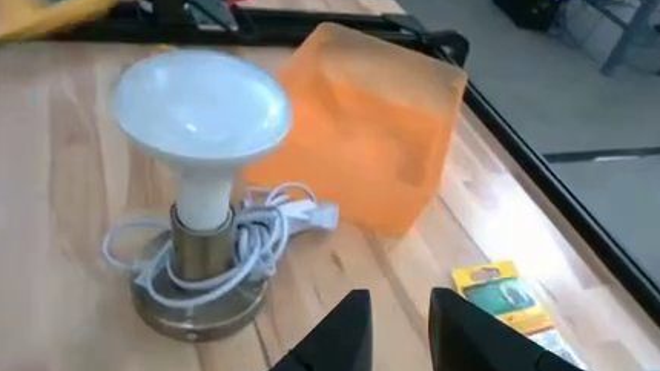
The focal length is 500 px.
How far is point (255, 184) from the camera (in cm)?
46.5
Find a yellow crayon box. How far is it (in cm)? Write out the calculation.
Pixel: (490, 282)
Edges: (471, 268), (553, 323)
Span in pixels = sqrt((553 - 471)**2 + (323 - 268)**2) = 99 px
True span ~ 8.2 cm
Depth = focal length * true span / span in pixels = 500 * 8.2 / 99 = 41.4 cm
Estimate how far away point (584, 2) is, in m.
3.325
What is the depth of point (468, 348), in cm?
8.1
